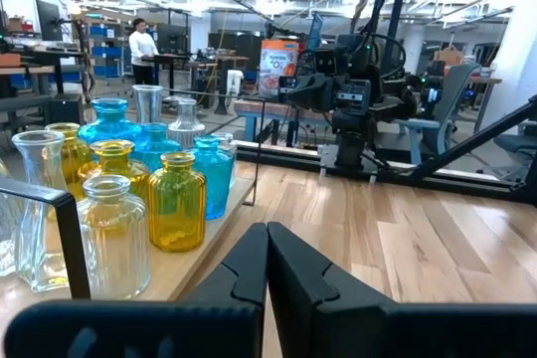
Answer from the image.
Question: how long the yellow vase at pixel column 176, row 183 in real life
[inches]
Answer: 4.0 inches

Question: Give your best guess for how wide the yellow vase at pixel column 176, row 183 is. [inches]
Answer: 2.2 inches

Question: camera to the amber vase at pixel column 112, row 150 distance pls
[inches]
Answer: 12.8 inches

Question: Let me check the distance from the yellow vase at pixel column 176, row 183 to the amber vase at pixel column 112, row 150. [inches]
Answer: 2.9 inches

